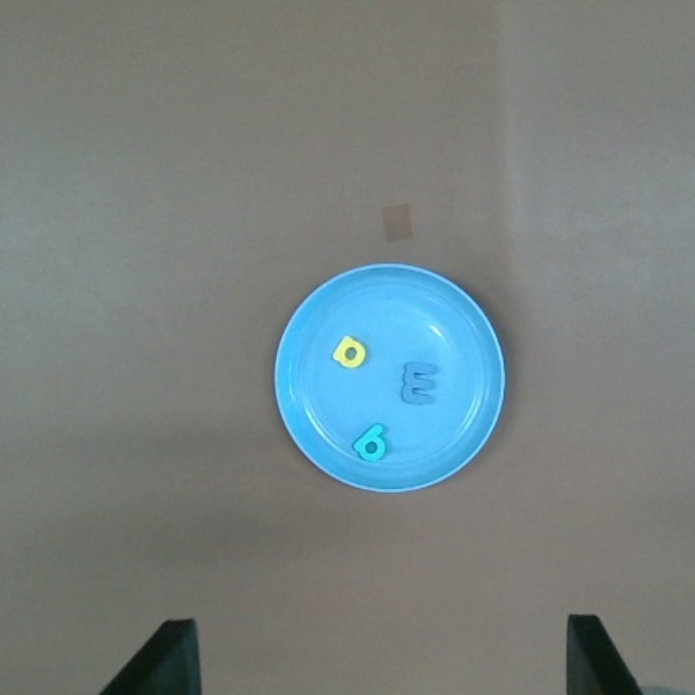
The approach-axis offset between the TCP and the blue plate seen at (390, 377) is 16 in.
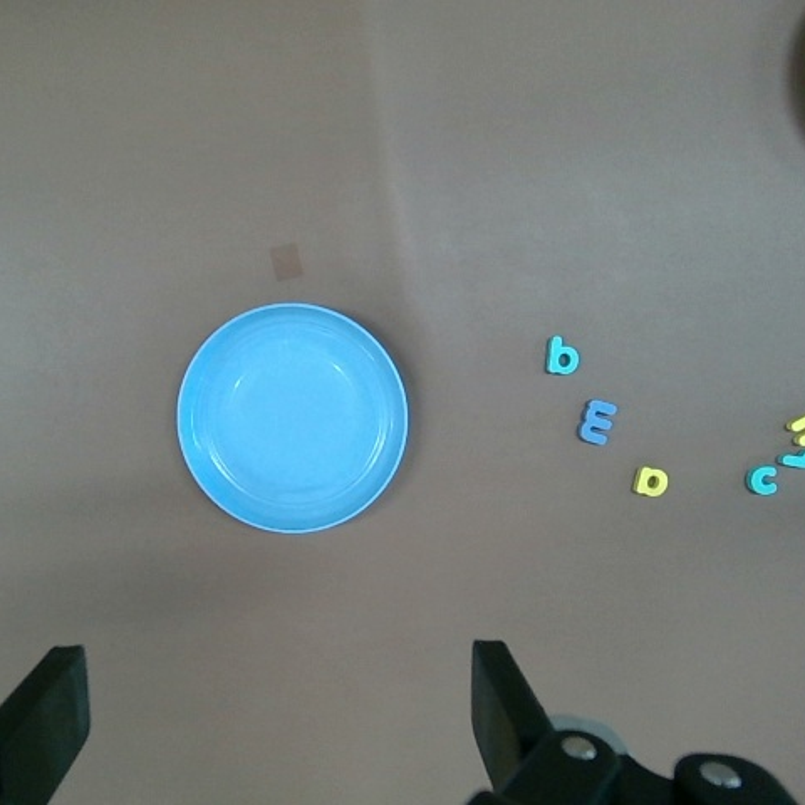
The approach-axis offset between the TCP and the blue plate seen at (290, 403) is 16 in.
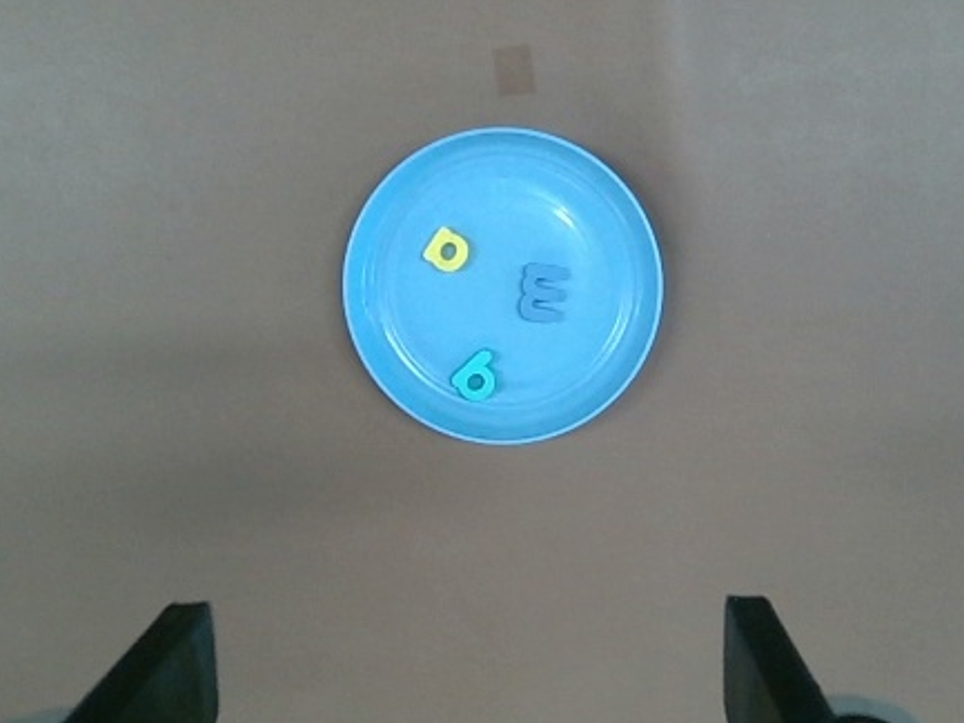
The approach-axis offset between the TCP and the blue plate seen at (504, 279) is 15 in.
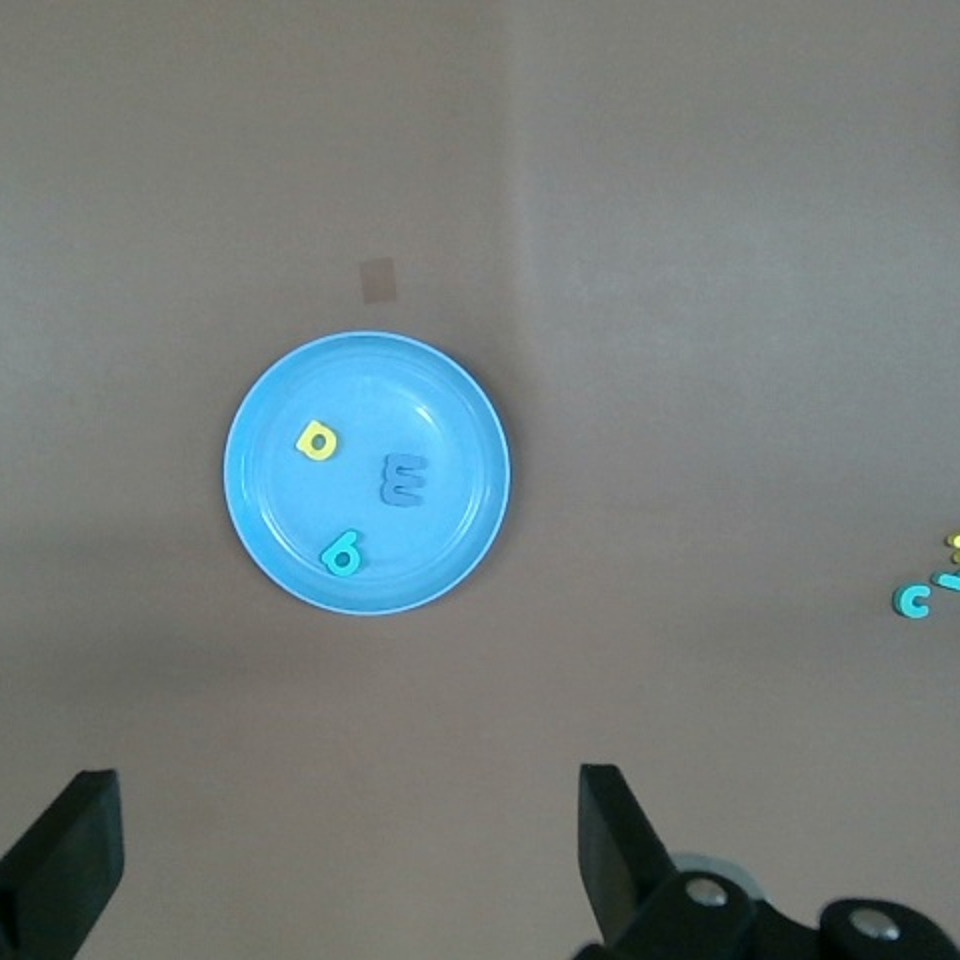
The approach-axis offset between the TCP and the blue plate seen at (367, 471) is 16 in.
